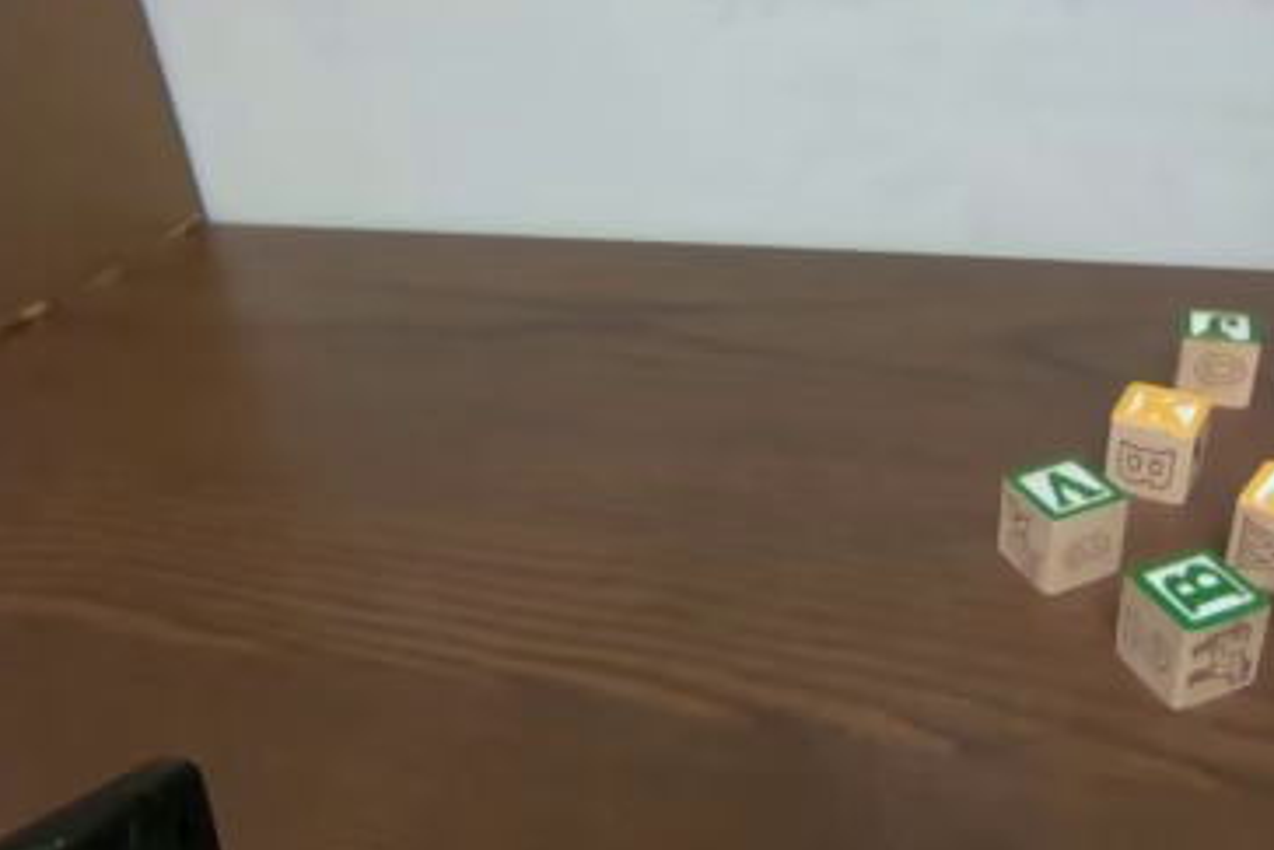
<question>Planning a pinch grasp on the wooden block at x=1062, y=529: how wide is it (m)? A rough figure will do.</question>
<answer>The width across the wooden block at x=1062, y=529 works out to 0.04 m.</answer>
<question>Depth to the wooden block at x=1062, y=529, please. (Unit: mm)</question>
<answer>Relative to the camera, the wooden block at x=1062, y=529 sits at a depth of 360 mm.</answer>
